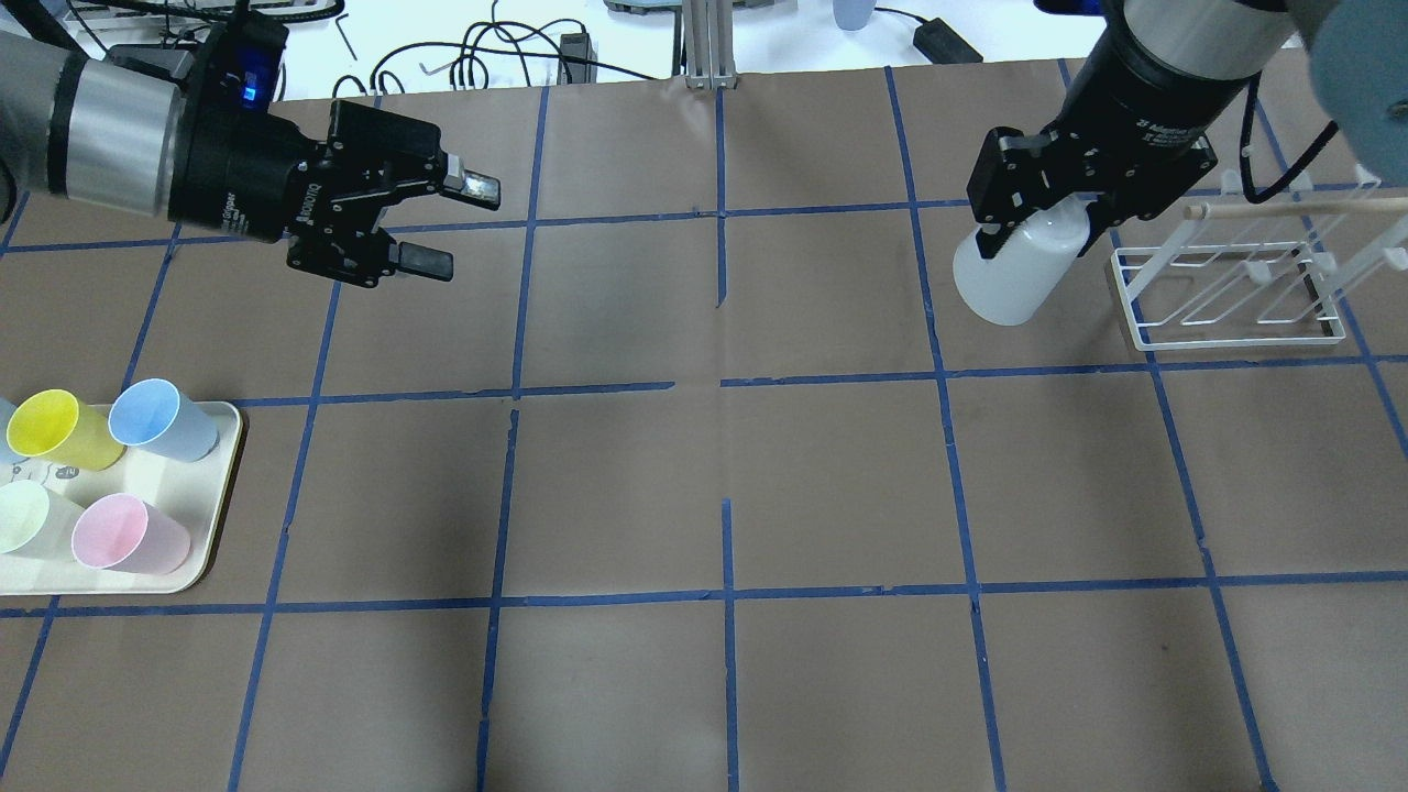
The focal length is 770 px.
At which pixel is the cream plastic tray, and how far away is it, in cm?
(196, 490), 86.3 cm
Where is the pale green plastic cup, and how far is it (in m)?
(39, 520), 0.781 m
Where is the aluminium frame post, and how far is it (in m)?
(708, 24), 0.968 m
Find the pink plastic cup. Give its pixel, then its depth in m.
(116, 531), 0.811 m
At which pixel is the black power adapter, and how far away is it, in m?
(579, 45), 1.218 m
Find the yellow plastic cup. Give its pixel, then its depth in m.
(52, 422), 0.853 m
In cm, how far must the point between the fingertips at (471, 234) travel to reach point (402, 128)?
9.7
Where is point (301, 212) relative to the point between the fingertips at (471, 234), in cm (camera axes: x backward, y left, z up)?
5.7, 8.7, 0.2
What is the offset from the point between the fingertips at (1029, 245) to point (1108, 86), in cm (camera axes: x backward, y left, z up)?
15.3, 2.3, 5.3
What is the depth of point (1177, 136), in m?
0.40
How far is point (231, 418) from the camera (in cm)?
89.8
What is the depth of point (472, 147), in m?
1.05
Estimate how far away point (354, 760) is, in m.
0.74
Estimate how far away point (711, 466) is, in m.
0.84
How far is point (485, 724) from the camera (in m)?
0.74
